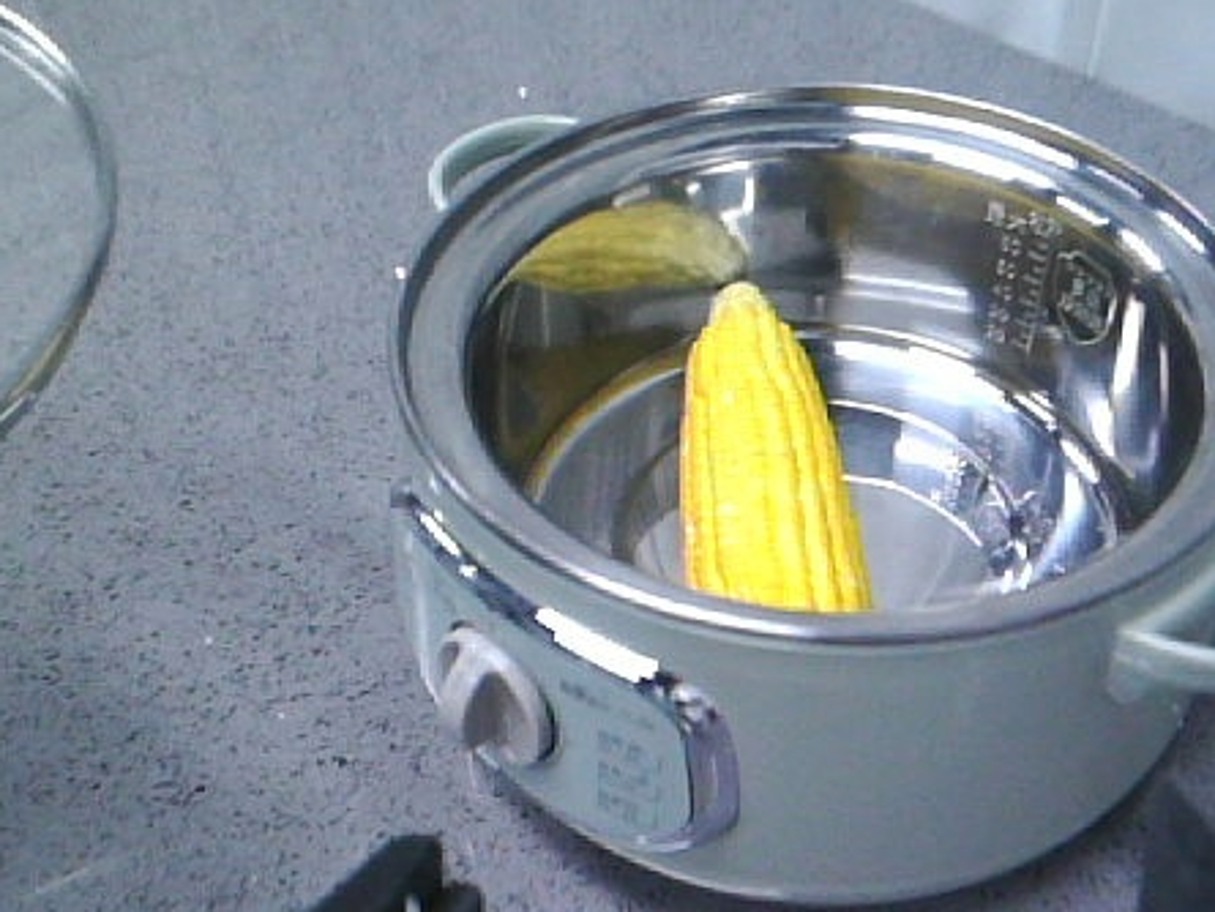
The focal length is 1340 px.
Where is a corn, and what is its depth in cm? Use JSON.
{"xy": [768, 517], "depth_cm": 37.3}
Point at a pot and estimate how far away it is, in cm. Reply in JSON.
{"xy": [1041, 348], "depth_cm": 44.5}
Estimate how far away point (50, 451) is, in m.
0.516
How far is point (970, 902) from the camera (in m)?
0.397
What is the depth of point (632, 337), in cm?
45.2
